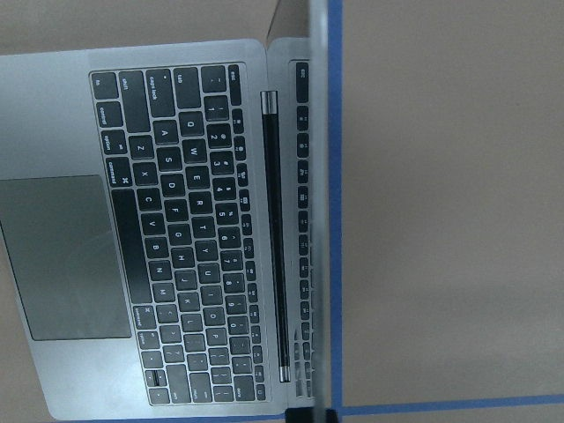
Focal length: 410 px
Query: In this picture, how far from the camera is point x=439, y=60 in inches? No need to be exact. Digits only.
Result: 11
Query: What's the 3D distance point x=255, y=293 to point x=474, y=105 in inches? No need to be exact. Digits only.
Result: 8
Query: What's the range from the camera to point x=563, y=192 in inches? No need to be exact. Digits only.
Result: 12
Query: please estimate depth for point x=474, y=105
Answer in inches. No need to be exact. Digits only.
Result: 11
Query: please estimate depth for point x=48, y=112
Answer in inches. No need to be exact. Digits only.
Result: 11
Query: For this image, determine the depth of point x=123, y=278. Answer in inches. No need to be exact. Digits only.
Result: 13
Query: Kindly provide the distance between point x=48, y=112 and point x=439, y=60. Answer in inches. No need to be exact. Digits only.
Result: 11
